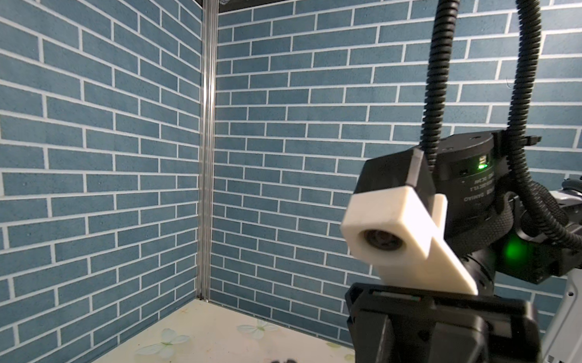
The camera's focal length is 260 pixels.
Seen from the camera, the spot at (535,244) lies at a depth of twenty centimetres.
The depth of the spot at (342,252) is seventy-one centimetres.
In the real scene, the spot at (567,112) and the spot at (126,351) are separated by one hundred four centimetres, point to point.
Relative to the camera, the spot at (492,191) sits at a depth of eighteen centimetres.
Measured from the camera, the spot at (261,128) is seventy-nine centimetres away.
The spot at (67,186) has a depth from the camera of forty-eight centimetres.
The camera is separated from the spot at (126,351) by fifty-four centimetres.
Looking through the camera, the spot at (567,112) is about fifty-six centimetres away.
